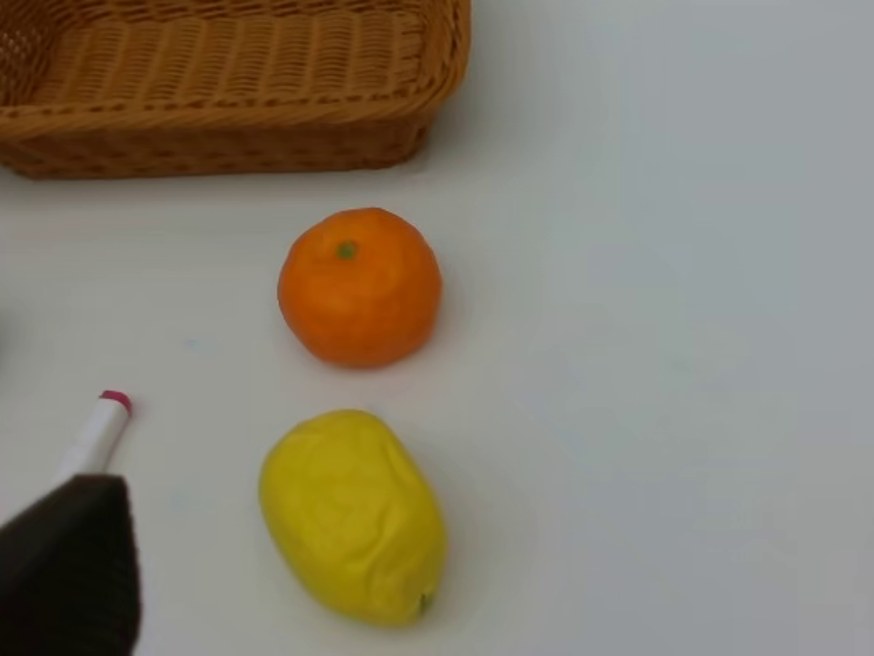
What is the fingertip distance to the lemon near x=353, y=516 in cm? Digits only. 23.7
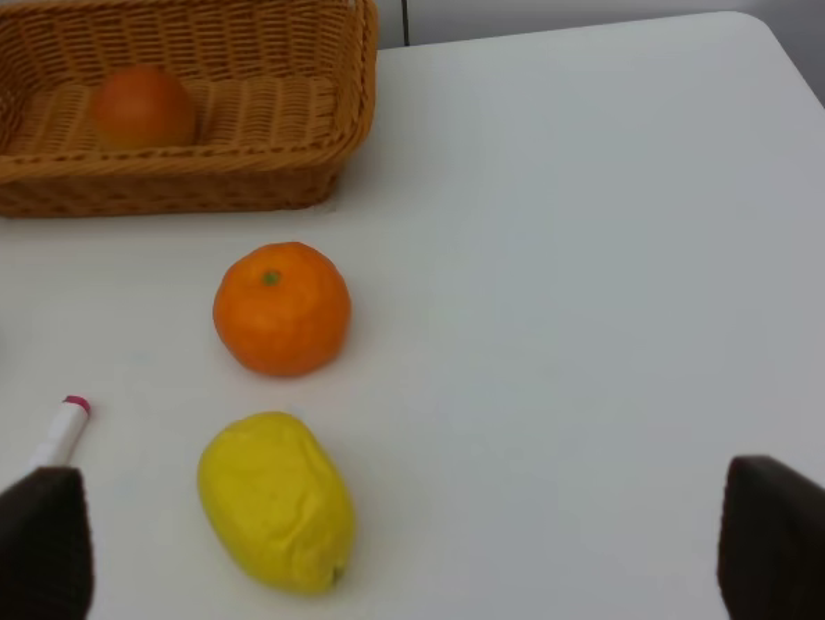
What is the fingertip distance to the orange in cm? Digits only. 30.1
